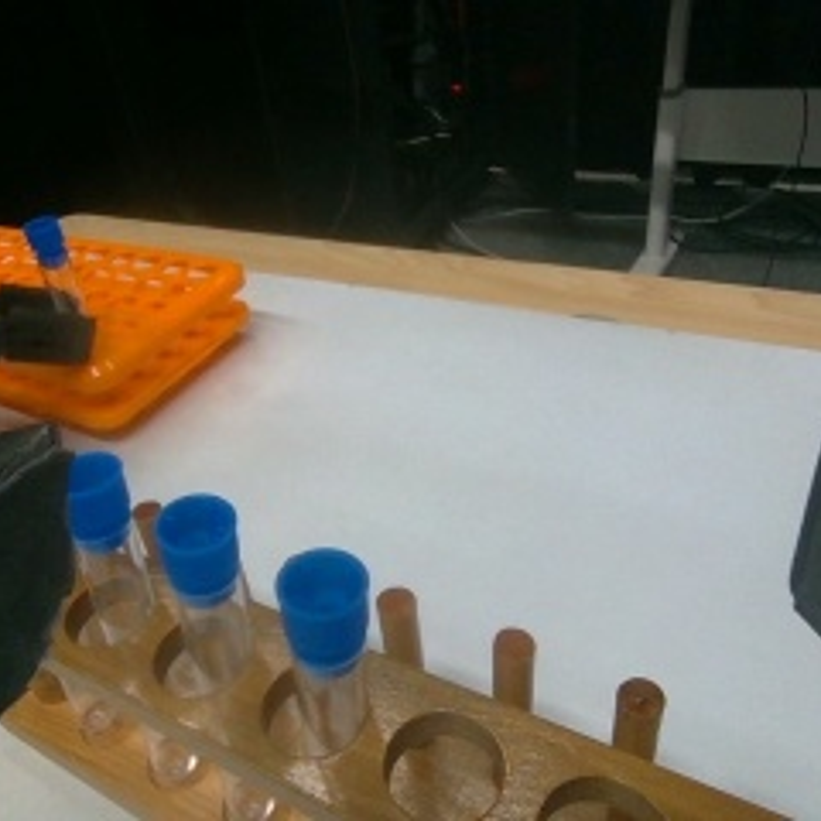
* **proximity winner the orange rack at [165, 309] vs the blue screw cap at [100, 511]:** The blue screw cap.
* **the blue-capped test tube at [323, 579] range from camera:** 13.2 centimeters.
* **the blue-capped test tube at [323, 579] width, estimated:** 1.3 centimeters.
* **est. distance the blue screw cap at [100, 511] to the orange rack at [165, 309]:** 25.4 centimeters.
